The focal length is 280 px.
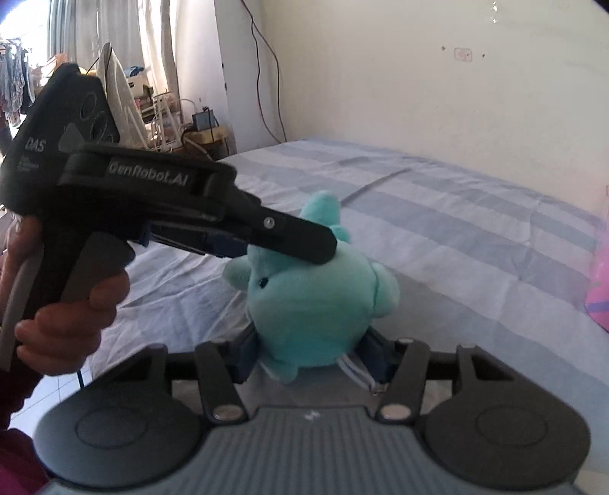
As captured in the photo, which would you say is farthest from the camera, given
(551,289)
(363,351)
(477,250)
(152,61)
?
(152,61)

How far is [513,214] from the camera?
0.275 metres

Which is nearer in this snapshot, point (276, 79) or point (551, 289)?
point (551, 289)

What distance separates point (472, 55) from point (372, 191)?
1.093 feet

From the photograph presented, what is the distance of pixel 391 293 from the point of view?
0.123 meters

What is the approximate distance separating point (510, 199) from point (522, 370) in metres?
0.291

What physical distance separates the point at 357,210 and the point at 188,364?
25.0 centimetres

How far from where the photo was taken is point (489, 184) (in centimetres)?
36.6

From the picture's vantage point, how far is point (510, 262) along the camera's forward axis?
0.198 meters

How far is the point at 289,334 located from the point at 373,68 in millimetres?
597

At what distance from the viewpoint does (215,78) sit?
2.193ft

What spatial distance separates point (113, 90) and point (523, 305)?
0.974m

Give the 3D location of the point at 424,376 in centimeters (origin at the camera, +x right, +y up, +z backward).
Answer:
(3.1, -3.1, -7.2)

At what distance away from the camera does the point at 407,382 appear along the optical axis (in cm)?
6.9

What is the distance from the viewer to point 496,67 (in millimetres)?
309

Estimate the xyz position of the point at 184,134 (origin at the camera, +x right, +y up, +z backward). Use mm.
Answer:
(-385, 389, -719)

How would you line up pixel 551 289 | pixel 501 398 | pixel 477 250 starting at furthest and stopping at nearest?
pixel 477 250
pixel 551 289
pixel 501 398

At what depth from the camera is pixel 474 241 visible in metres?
0.230

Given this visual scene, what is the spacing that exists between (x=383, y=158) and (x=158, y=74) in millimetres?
1120

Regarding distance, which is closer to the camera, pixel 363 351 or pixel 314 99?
pixel 363 351

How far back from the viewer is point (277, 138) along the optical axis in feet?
2.605

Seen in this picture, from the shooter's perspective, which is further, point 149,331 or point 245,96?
point 245,96

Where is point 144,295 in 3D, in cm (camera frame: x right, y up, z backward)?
(-14.7, -2.6, -21.5)
